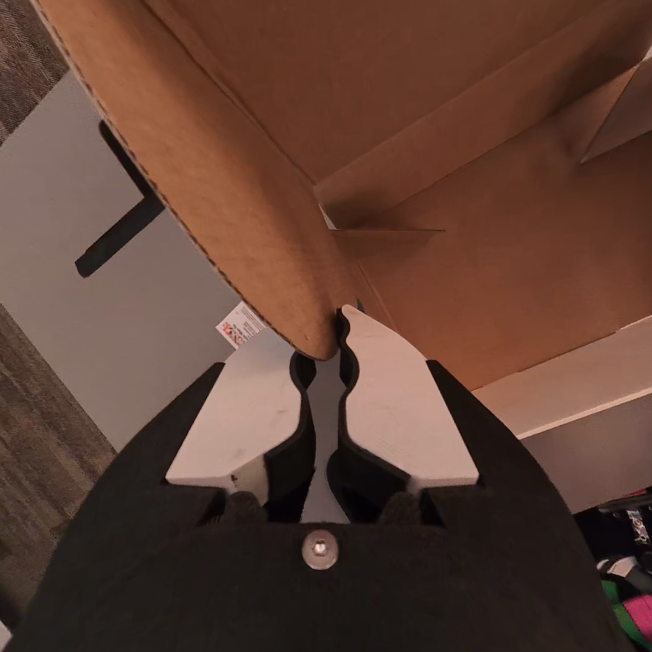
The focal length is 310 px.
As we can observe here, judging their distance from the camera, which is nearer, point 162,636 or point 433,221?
point 162,636

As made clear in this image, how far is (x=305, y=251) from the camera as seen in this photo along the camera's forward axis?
0.134 meters

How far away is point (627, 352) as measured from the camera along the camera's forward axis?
284mm

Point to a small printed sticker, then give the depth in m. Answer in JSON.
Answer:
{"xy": [239, 326], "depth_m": 0.395}

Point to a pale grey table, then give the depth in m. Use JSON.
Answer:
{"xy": [56, 239], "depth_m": 0.411}

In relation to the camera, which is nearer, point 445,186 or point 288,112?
point 288,112

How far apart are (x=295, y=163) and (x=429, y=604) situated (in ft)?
0.680

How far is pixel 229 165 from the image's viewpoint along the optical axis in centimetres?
9.6

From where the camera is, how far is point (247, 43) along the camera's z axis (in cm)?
10.5

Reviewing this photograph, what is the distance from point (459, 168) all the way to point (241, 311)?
28.8cm

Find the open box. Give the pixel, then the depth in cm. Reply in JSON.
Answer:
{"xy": [523, 280], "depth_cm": 33.1}

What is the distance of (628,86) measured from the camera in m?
0.255

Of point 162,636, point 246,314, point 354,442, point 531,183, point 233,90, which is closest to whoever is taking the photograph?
point 162,636

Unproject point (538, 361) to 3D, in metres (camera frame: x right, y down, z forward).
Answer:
(0.235, 0.039, 0.345)

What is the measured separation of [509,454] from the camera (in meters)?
0.068

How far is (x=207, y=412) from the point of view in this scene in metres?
0.078

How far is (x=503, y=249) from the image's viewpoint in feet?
1.075

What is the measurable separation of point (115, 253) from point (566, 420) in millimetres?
508

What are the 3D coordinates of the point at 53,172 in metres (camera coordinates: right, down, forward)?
(-0.335, -0.189, 0.393)

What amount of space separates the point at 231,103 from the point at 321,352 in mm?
102
